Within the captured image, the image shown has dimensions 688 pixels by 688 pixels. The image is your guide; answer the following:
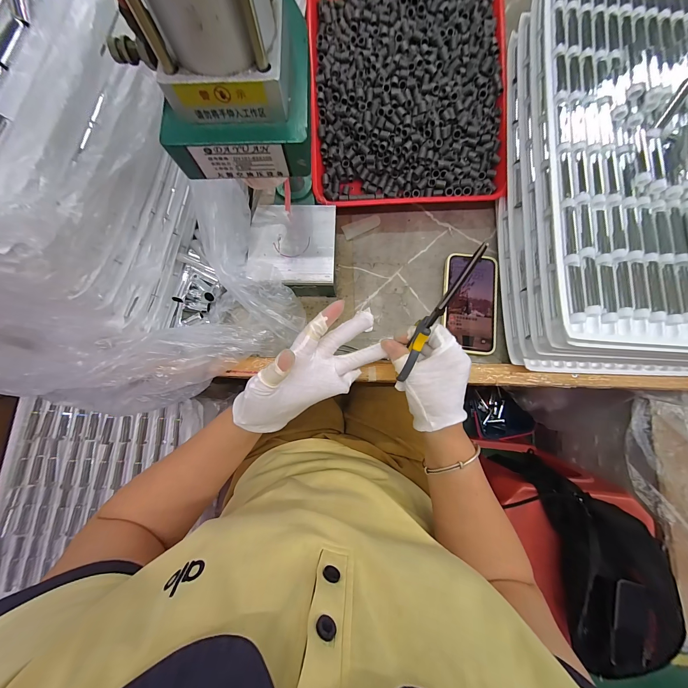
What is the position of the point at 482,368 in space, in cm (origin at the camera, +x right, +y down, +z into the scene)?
(19.1, 3.4, 40.2)

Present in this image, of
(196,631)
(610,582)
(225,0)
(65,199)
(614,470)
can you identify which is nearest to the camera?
(225,0)

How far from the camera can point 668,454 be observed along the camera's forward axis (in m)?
0.598

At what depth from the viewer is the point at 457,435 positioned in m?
0.309

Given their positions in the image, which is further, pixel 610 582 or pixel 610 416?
pixel 610 416

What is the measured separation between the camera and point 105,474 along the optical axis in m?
0.519

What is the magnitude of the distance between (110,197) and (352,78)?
370 millimetres

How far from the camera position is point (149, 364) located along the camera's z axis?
347 mm

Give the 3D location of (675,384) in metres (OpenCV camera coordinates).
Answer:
(0.458, 0.055, 0.402)

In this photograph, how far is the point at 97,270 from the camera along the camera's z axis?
306 mm

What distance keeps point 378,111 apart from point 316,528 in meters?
0.536

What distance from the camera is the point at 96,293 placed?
0.314 metres

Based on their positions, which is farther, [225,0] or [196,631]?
[196,631]

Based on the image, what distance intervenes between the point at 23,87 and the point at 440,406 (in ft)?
1.573

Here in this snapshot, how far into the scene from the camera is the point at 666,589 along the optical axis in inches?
18.79

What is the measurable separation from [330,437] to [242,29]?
1.479 feet

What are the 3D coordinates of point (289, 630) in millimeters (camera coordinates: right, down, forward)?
(-33, 172, 175)

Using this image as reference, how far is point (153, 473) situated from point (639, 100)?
68.1cm

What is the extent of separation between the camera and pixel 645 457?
0.603 meters

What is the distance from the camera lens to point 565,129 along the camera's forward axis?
337 mm

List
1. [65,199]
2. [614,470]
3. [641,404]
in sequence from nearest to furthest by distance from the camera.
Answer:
1. [65,199]
2. [641,404]
3. [614,470]

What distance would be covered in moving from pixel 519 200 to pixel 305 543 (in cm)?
47.9

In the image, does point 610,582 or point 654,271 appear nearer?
point 654,271
